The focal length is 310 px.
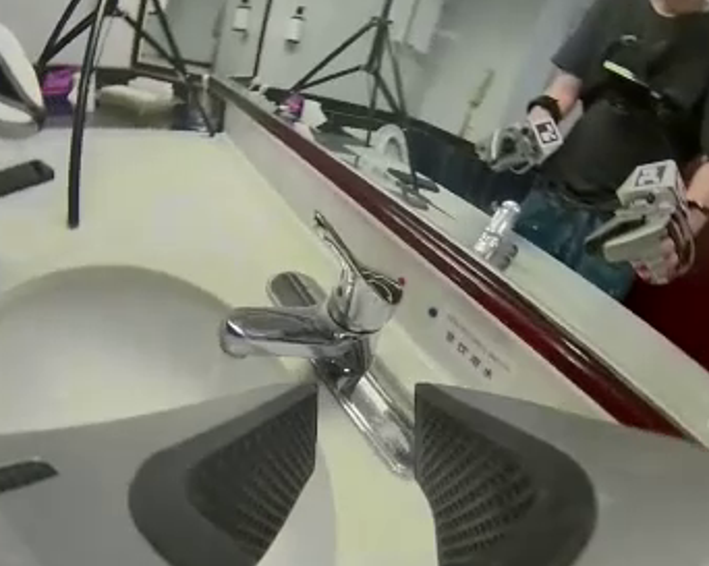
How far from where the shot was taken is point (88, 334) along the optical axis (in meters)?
0.323

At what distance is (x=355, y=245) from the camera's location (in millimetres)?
412

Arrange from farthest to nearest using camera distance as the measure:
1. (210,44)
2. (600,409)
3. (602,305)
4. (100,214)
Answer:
(210,44)
(602,305)
(100,214)
(600,409)

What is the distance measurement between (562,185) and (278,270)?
0.764 m

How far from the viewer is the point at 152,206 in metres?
0.432

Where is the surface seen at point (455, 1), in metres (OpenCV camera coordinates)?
(0.598, -1.662, 1.346)

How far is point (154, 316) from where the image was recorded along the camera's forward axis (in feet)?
1.175

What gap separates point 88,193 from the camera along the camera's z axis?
399mm

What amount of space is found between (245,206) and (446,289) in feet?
1.215

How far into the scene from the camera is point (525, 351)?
25.7 centimetres

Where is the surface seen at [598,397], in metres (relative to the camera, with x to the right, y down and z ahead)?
(0.192, 0.099, 0.210)

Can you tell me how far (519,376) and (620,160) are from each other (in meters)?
0.693

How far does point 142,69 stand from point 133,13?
224 millimetres

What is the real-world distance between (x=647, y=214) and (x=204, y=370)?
0.633 meters

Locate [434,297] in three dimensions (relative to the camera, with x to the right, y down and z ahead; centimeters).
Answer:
(8.4, 1.7, 32.8)

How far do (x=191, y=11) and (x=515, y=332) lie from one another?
1.625m

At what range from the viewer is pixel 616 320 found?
54.8cm

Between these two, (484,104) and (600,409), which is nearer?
(600,409)

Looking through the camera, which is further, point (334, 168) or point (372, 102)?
point (372, 102)

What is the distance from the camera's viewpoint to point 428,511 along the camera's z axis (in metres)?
0.226

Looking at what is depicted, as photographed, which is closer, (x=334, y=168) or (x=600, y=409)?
(x=600, y=409)

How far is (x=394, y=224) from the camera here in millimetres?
349

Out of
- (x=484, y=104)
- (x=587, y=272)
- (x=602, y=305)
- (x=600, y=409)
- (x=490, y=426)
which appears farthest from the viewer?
(x=484, y=104)
